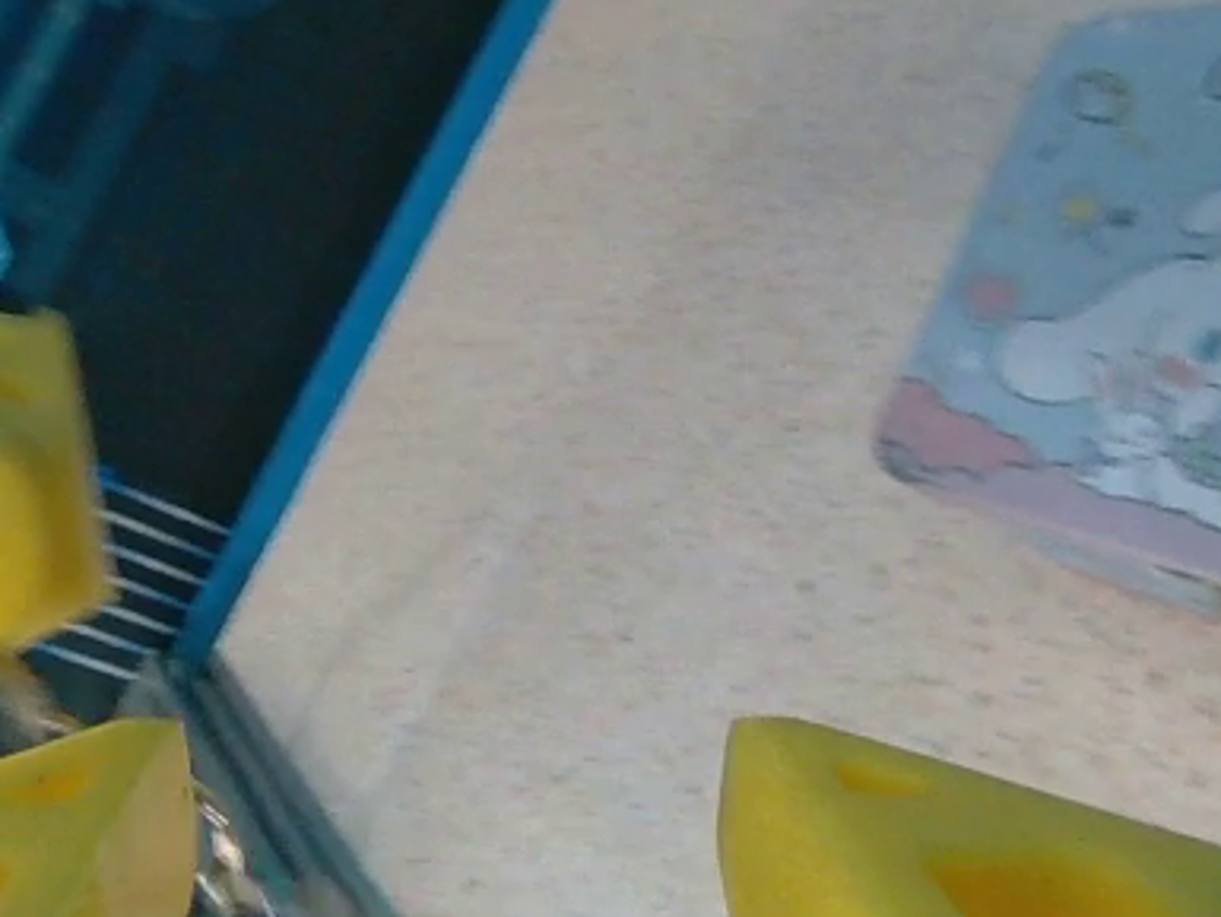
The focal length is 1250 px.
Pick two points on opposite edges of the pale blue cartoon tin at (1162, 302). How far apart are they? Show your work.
Actual size ≈ 13.6 cm
Opposite edges: (1162, 14), (1162, 594)
Size in pixels = 594 - 14 = 580 px
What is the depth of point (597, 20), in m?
0.696
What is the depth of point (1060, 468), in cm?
26.6
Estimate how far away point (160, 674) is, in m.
0.777
